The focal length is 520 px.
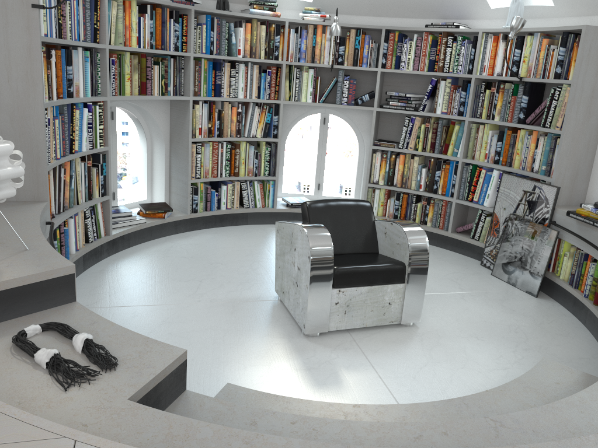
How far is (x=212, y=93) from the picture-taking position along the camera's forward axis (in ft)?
16.1

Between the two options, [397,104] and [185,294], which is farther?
[397,104]

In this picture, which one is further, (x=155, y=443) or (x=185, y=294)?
(x=185, y=294)

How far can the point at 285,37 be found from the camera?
4.97 meters

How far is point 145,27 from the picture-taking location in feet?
13.8

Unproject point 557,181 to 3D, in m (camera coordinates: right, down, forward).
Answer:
(2.03, -0.21, 4.06)

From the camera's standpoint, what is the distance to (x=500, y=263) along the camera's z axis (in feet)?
14.4

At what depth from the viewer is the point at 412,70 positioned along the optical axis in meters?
4.99

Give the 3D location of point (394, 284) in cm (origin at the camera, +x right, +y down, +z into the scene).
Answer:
(61, 48, 328)

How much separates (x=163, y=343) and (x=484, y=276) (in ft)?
10.6

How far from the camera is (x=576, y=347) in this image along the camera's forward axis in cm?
330

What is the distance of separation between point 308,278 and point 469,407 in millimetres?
1134

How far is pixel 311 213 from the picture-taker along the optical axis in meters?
3.55

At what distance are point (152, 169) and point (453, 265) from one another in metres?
3.02

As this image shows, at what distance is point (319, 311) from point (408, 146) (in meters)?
2.57

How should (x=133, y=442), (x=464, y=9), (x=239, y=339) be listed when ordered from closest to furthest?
(x=133, y=442), (x=239, y=339), (x=464, y=9)

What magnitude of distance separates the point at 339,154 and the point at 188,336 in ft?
95.1

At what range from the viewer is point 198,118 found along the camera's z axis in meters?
4.80

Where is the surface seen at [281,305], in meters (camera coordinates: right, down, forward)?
(-0.12, 0.67, 3.59)

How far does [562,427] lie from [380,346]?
1288mm

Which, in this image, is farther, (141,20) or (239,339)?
(141,20)

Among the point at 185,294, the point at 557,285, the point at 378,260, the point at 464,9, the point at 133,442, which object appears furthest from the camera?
the point at 464,9

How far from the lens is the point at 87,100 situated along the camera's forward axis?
3.69 metres
